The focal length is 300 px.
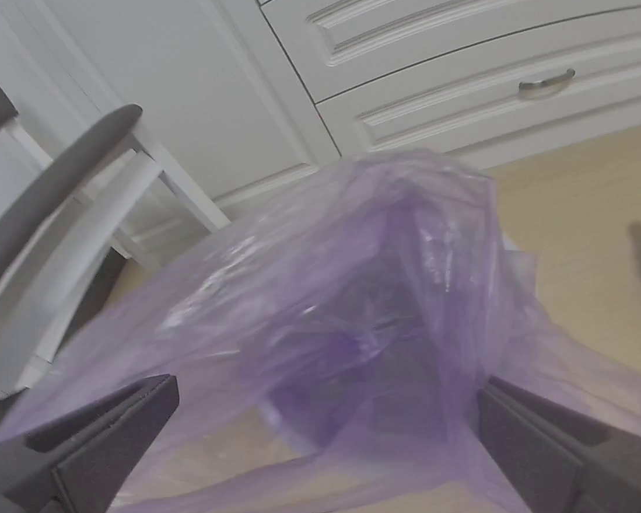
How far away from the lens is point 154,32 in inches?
14.68

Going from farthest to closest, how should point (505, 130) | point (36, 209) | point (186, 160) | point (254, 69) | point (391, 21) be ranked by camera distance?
point (186, 160) → point (505, 130) → point (254, 69) → point (391, 21) → point (36, 209)

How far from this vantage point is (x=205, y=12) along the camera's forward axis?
353 mm

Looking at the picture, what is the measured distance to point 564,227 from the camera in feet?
1.357

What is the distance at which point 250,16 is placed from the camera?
1.183 feet

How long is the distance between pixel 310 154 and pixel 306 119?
75 mm

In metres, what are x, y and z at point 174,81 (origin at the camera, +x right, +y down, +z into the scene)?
(-0.259, -0.305, 0.444)

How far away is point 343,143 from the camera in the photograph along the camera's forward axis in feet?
1.754

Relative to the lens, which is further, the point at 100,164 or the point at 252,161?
the point at 252,161

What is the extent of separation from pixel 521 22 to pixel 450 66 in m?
0.136

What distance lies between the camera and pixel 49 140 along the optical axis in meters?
0.532

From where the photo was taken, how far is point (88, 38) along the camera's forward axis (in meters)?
0.365

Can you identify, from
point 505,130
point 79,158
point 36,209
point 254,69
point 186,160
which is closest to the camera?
point 36,209

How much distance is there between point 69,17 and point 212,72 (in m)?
0.303

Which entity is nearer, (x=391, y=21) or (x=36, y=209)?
(x=36, y=209)

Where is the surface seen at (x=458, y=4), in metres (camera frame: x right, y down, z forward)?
(0.204, -0.355, 0.324)

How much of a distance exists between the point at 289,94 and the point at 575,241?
526 millimetres

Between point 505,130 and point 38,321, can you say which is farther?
point 505,130

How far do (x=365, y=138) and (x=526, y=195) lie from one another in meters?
0.315

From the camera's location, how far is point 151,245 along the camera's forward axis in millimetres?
824

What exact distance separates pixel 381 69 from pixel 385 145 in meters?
0.145

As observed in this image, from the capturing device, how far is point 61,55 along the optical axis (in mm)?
381

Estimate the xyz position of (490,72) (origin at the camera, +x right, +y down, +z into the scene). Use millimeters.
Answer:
(281, -292, 398)
